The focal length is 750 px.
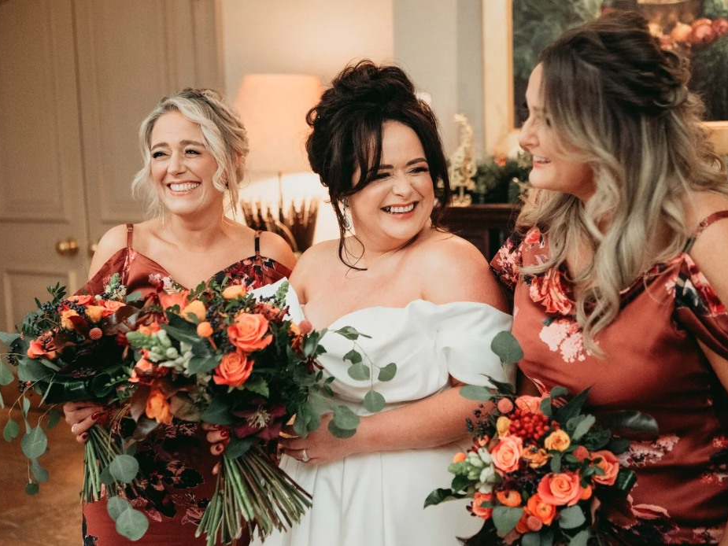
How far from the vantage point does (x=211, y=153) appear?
7.09 feet

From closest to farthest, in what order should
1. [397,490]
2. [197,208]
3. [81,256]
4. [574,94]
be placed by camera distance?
[574,94] < [397,490] < [197,208] < [81,256]

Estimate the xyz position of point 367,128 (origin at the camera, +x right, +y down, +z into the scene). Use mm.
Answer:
(7, -322, 1677)

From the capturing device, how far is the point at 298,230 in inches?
152

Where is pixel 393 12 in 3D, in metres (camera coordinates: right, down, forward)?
(0.16, -1.48, 4.26)

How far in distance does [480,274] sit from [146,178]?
3.72 ft

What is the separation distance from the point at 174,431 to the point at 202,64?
273 centimetres

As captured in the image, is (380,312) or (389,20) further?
(389,20)

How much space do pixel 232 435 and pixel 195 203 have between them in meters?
0.93

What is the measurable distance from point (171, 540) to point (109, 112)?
3.12 metres

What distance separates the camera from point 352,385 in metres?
1.63

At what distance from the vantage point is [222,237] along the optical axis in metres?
2.29

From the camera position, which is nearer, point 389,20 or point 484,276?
point 484,276

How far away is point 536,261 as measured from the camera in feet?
5.11

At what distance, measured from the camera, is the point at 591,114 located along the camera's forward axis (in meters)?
1.29

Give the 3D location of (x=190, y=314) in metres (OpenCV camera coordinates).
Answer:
(-0.32, 0.08, 1.39)

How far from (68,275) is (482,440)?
401 centimetres

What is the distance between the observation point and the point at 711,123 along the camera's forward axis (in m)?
3.49

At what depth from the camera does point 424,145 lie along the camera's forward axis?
5.57 ft

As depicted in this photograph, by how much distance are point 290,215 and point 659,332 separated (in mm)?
2734

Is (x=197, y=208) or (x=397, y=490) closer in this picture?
(x=397, y=490)

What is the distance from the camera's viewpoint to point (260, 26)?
13.8 ft

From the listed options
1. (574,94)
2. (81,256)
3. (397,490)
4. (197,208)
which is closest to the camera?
(574,94)
